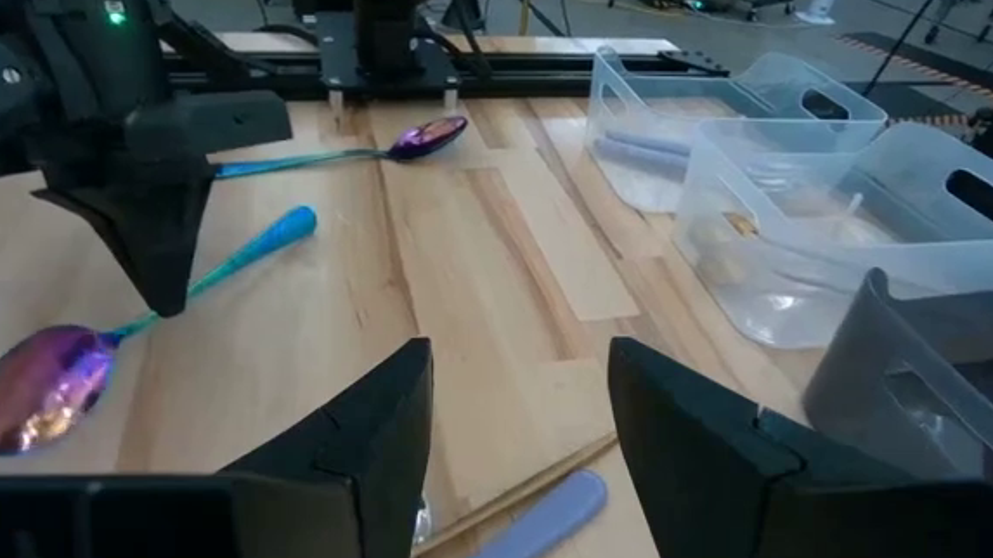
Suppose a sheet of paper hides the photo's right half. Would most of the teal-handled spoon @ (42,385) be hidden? no
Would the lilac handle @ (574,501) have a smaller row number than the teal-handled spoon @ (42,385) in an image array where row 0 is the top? no
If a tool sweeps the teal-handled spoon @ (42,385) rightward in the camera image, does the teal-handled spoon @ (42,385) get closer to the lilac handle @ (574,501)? yes
